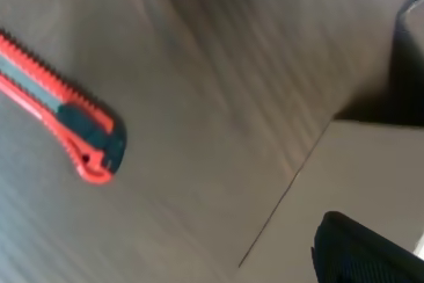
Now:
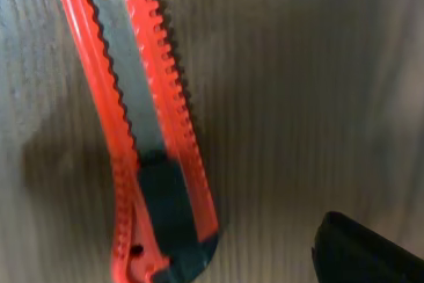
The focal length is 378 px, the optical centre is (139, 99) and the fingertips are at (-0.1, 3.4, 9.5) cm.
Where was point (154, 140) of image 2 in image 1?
[56, 102]
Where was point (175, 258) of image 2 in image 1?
[105, 148]
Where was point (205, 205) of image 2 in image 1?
[99, 115]
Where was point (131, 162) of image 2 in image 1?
[51, 117]
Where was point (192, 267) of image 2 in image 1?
[116, 148]
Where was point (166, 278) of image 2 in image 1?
[108, 161]
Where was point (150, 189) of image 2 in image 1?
[66, 123]
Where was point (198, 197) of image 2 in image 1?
[92, 114]
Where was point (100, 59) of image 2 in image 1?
[6, 82]
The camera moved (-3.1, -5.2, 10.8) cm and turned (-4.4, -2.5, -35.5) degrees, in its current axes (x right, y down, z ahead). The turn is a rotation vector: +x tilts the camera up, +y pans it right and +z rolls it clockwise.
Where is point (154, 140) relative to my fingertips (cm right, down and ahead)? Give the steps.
Match in image 1: (56, 102)
Lens distortion: small
Corrected for the turn = (56, 102) rotated by (4.4, 2.5, 35.5) degrees = (94, 31)
Disparity in y = 31 - 140 = -109 px
Pixels from centre = 31 - 99 = -68 px
Depth = (focal length * move down - pixels from centre * move ahead) / disparity = (378 * (-5.2) - (-68) * 10.8) / (-109) = (-1965.6 - (-734.4)) / (-109) = -1231.2 / (-109) = 11.3 cm
Right of the camera = (x - centre x) * depth / focal length = (154 - 139) * 11.3 / 378 = 0.4 cm
Down from the camera = (y - centre y) * depth / focal length = (140 - 99) * 11.3 / 378 = 1.2 cm
Offset = (right, down, depth) - fingertips = (0.4, 1.2, 11.3) - (-0.1, 3.4, 9.5) = (0.5, -2.2, 1.8) cm
Between the fingers? no
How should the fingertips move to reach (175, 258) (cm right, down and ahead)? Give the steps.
Match in image 1: (105, 148)
Lens distortion: small
Corrected for the turn = (105, 148) rotated by (4.4, 2.5, 35.5) degrees = (107, 97)
Disparity in y = 97 - 258 = -161 px
Pixels from centre = 97 - 99 = -2 px
Depth = (focal length * move down - pixels from centre * move ahead) / disparity = (378 * (-5.2) - (-2) * 10.8) / (-161) = (-1965.6 - (-21.6)) / (-161) = -1944 / (-161) = 12.1 cm
Right of the camera = (x - centre x) * depth / focal length = (175 - 139) * 12.1 / 378 = 1.2 cm
Down from the camera = (y - centre y) * depth / focal length = (258 - 99) * 12.1 / 378 = 5.1 cm
Offset = (right, down, depth) - fingertips = (1.2, 5.1, 12.1) - (-0.1, 3.4, 9.5) = (1.3, 1.7, 2.6) cm
Between the fingers? no
